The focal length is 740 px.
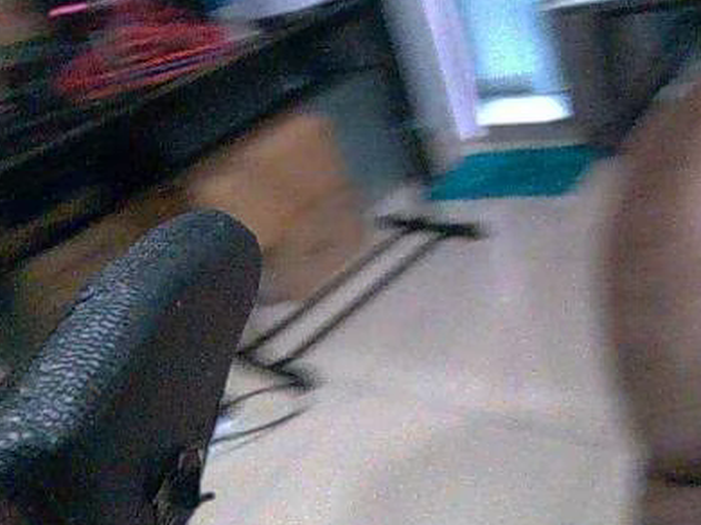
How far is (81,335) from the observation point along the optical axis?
0.069 metres

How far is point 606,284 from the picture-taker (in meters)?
0.649

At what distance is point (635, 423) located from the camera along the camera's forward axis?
2.173 feet

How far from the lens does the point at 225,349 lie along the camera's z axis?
3.60 inches

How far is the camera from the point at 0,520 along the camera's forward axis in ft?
0.204

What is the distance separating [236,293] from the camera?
3.82 inches

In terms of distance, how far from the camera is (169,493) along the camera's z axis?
0.077 m

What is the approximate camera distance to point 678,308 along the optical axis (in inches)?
23.97
